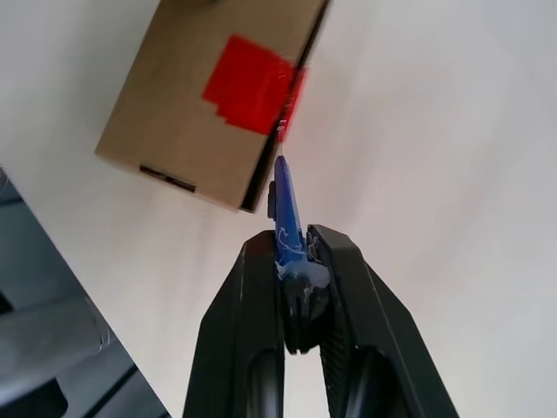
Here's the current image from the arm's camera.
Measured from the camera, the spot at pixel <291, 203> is 10.1 cm away.
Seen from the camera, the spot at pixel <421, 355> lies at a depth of 5.9 cm.
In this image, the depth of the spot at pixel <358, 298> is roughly 6.5 cm.
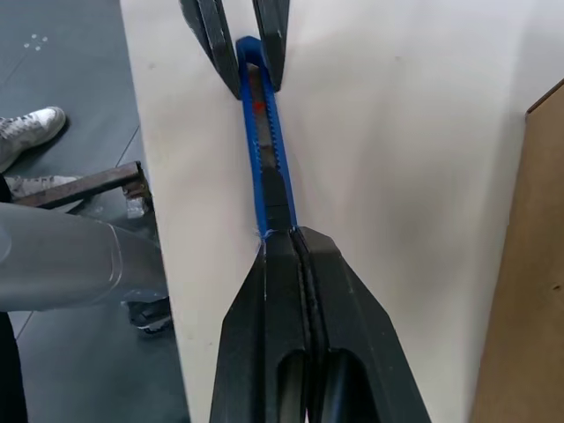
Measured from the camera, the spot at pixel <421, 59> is 17.5 cm away.
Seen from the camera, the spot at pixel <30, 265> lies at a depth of 28.5 cm.
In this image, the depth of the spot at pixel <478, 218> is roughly 14.5 cm.
